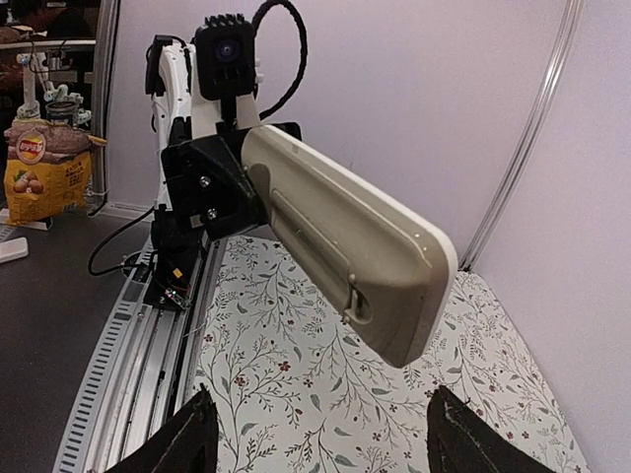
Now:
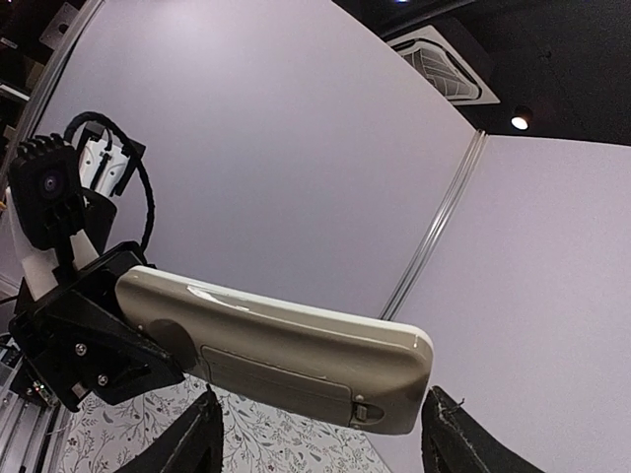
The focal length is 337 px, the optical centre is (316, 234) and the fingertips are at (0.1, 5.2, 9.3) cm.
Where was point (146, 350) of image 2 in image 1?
[240, 186]
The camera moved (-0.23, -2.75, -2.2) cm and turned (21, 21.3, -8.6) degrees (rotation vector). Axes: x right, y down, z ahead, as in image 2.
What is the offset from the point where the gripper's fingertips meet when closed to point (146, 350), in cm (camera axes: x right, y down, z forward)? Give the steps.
In image 1: (240, 186)
Lens distortion: too large to triangulate
Estimated depth ≈ 11.6 cm
Right of the camera ≈ -6.7 cm
Down from the camera ≈ 4.6 cm
Offset = (right, down, depth) − fingertips = (-6.7, 4.6, 11.6) − (0.1, 5.2, 9.3) = (-6.8, -0.6, 2.3) cm
Would the fingertips close on that exact spot? no
